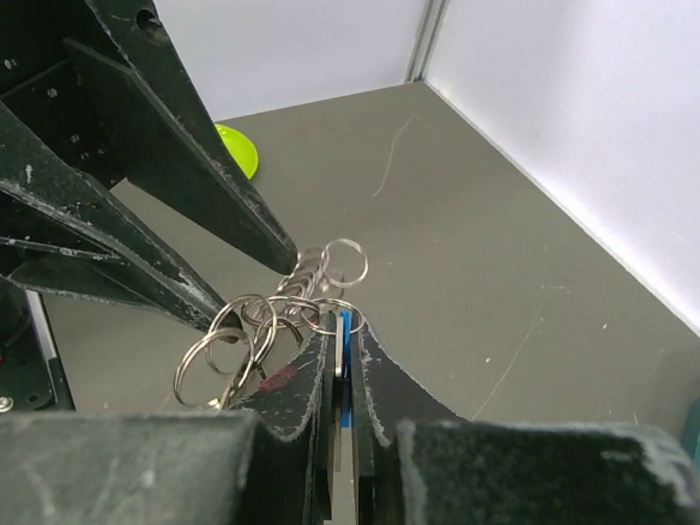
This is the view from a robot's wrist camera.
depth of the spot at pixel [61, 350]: 18.5 inches.
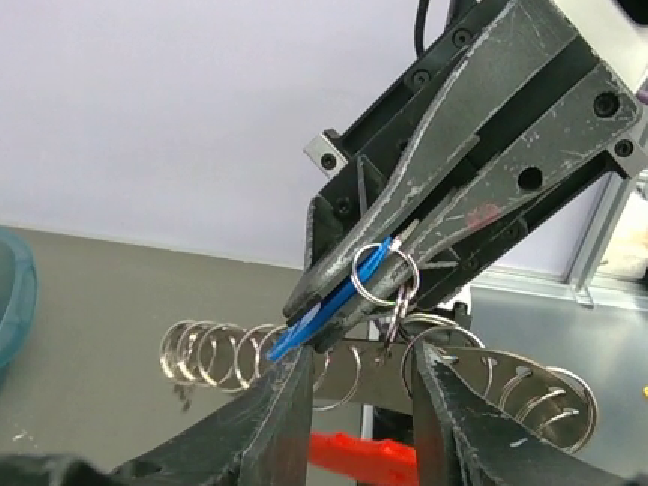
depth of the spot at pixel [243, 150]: 30.8 inches.
